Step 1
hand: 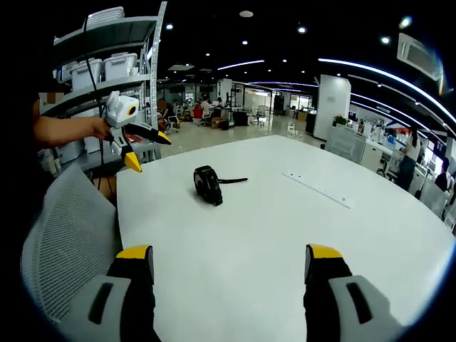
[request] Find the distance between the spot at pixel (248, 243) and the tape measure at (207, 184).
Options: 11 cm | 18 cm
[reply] 18 cm
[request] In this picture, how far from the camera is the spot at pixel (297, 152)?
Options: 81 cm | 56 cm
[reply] 81 cm
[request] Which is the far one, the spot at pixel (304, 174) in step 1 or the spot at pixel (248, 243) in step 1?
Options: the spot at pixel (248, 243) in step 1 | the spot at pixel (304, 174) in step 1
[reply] the spot at pixel (304, 174) in step 1
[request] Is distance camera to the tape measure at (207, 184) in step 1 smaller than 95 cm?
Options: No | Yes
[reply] Yes
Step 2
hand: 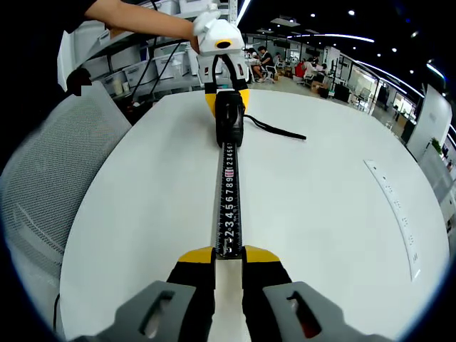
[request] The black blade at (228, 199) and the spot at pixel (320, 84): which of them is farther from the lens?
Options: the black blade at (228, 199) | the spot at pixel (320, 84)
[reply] the spot at pixel (320, 84)
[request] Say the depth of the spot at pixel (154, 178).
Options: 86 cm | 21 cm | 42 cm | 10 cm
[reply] 21 cm
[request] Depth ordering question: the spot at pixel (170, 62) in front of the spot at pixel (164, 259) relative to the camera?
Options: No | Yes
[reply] No
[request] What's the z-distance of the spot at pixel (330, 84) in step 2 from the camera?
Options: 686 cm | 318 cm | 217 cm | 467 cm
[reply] 318 cm
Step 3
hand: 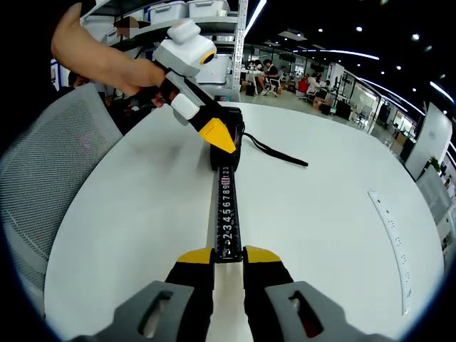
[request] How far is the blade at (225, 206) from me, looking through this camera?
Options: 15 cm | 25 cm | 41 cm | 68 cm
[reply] 15 cm
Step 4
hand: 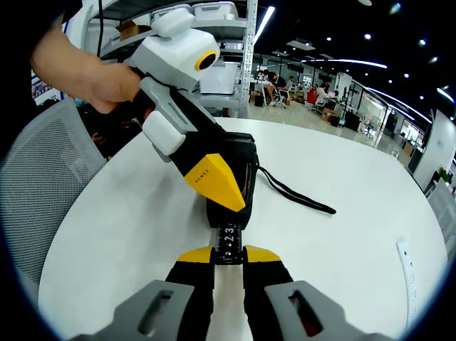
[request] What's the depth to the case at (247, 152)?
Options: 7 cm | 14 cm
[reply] 14 cm
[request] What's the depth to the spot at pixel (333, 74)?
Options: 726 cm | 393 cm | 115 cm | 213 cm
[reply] 393 cm
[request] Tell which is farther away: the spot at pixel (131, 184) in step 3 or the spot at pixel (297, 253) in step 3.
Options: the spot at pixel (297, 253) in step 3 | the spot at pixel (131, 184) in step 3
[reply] the spot at pixel (131, 184) in step 3
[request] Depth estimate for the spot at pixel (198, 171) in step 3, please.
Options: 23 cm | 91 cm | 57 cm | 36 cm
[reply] 23 cm
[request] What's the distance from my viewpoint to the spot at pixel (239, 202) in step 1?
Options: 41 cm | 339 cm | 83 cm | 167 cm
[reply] 41 cm
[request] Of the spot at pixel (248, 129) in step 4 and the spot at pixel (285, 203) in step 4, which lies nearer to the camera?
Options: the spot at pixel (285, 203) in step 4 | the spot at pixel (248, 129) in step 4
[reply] the spot at pixel (285, 203) in step 4
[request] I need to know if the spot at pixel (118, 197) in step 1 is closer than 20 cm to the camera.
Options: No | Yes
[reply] No
